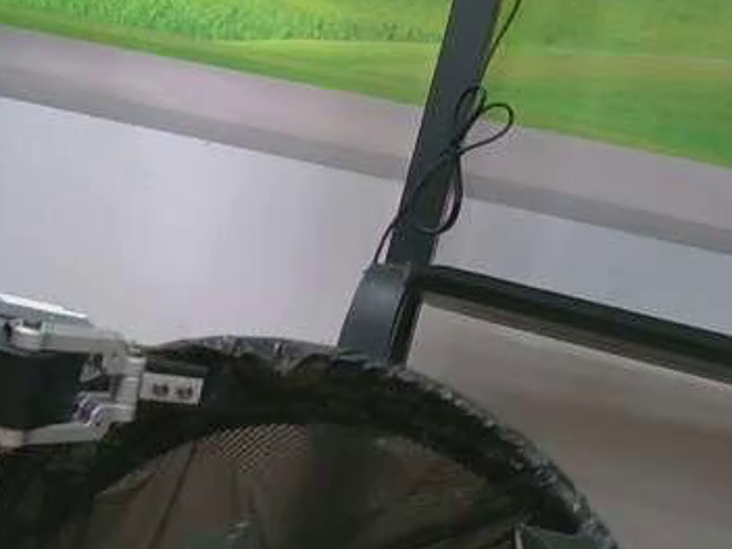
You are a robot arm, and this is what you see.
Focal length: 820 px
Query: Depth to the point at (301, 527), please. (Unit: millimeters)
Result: 349mm
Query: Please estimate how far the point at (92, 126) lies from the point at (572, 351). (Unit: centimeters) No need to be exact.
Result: 62cm
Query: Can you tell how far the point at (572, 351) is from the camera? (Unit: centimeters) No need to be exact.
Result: 86cm
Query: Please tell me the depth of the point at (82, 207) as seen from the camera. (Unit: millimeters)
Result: 991mm
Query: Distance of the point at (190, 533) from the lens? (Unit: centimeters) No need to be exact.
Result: 34cm
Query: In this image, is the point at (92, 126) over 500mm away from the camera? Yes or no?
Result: yes
